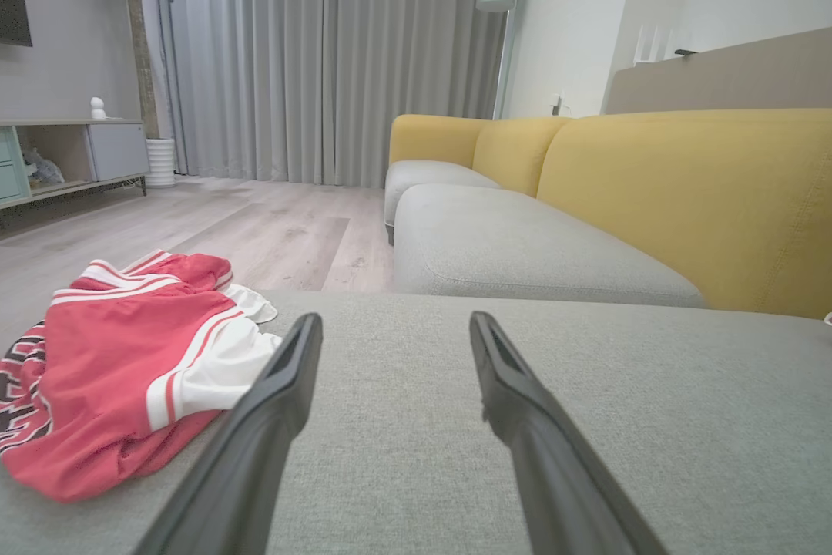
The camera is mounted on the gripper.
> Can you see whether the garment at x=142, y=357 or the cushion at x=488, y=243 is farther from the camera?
cushion
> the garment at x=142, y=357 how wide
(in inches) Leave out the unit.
8.8
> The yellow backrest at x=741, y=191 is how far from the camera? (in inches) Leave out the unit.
27.0
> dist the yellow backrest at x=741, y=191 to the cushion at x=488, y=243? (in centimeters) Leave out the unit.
48.1
